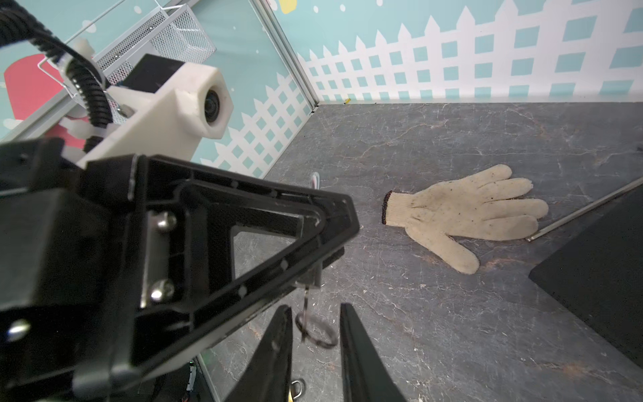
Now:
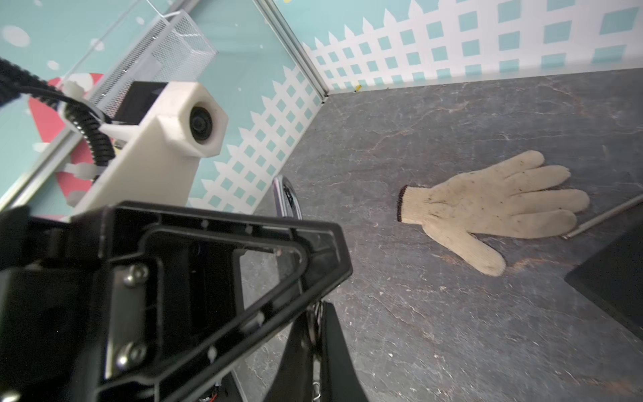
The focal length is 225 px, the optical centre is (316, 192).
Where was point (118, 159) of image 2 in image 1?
moved
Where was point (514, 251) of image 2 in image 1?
[486, 252]
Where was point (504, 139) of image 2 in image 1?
[479, 154]
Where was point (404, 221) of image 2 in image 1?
[388, 224]
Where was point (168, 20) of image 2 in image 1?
[167, 13]
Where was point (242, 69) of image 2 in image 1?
[237, 70]
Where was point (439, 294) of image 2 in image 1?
[420, 291]
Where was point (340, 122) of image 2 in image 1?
[329, 130]
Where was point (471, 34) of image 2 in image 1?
[451, 61]
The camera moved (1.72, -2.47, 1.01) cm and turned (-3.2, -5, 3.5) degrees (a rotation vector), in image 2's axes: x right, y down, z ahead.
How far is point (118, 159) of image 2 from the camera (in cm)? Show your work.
Match in image 1: it moved, so can't triangulate
Estimated depth ≈ 10.1 cm
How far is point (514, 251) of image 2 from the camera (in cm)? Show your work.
Match in image 1: (486, 252)
Lens distortion: small
Corrected for the turn = (486, 252) rotated by (3.2, 5, -3.5) degrees = (520, 231)
Shift in y = 231 − 251 = -20 px
Pixels from centre = 231 − 192 = 39 px
Depth = (focal length × move down − pixels from centre × move ahead) ÷ shift = (225 × (-2.47) − 39 × 1.01) ÷ (-20) = (-555.75 − 39.39) ÷ (-20) = -595.14 ÷ (-20) = 29.8 cm
